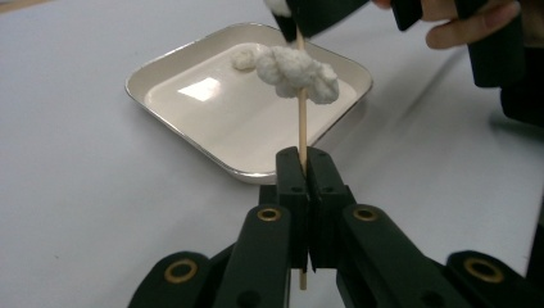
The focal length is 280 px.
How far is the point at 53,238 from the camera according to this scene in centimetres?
14.4

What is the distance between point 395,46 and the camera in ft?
0.963

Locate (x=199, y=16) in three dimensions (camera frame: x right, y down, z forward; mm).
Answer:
(-85, -162, 325)

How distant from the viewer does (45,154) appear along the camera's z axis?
0.590ft

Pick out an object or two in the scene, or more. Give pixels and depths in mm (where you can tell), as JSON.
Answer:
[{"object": "thin wooden skewer", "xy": [302, 121]}, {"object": "tray", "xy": [167, 109], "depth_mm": 211}]

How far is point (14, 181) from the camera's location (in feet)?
0.543

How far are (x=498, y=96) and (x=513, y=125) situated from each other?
0.037 meters

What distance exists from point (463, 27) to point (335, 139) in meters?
0.099

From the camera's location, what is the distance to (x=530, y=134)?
20.9 centimetres

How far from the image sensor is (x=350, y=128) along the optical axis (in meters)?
0.207

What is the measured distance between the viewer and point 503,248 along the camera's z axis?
149 mm

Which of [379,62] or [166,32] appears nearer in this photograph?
[379,62]

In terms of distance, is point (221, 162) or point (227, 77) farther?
point (227, 77)

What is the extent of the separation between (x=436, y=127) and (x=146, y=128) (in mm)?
216

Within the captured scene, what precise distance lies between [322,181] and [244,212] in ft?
0.286

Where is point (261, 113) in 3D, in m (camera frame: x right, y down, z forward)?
(-0.009, -0.031, 0.211)

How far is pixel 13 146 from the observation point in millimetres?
183

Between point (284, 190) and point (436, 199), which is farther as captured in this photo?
point (436, 199)
